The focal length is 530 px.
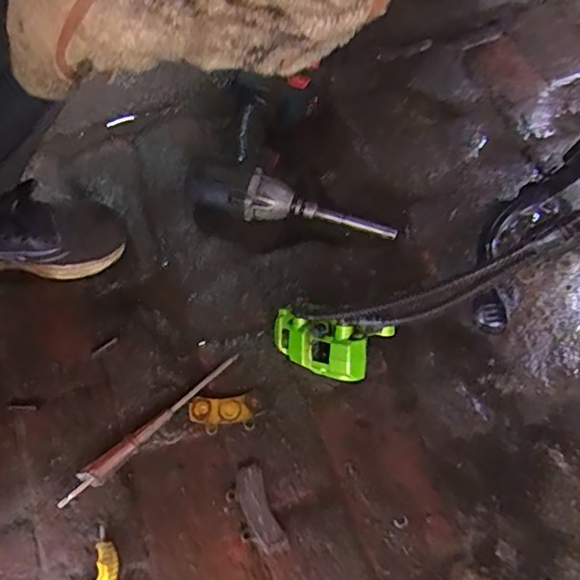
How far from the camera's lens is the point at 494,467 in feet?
1.826

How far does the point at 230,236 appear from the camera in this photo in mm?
671

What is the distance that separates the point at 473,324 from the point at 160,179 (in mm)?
450

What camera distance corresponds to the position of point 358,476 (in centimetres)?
55.0

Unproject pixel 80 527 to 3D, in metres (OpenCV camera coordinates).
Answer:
(-0.207, 0.235, 0.516)

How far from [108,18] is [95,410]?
46.6 centimetres

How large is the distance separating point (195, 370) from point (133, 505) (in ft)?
0.501

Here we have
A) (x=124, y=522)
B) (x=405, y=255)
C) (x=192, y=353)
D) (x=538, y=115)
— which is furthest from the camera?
(x=538, y=115)

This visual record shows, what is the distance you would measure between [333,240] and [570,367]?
1.021 ft

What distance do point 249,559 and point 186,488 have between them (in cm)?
9.4

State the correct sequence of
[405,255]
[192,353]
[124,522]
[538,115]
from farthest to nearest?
[538,115]
[405,255]
[192,353]
[124,522]

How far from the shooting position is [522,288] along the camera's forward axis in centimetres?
64.6

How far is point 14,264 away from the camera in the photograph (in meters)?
0.621

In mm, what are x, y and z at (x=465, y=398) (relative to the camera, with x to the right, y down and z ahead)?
(194, 120, 593)

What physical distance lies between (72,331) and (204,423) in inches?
7.53

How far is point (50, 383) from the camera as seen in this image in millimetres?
579

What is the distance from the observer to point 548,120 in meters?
0.742

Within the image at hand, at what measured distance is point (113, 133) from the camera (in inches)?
29.90

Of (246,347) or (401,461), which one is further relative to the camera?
(246,347)

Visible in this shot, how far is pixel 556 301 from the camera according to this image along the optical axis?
2.091 feet

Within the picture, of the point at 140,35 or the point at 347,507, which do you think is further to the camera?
the point at 347,507

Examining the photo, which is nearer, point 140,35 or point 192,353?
point 140,35

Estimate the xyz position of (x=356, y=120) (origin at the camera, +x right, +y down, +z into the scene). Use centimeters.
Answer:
(9.4, -23.8, 75.9)
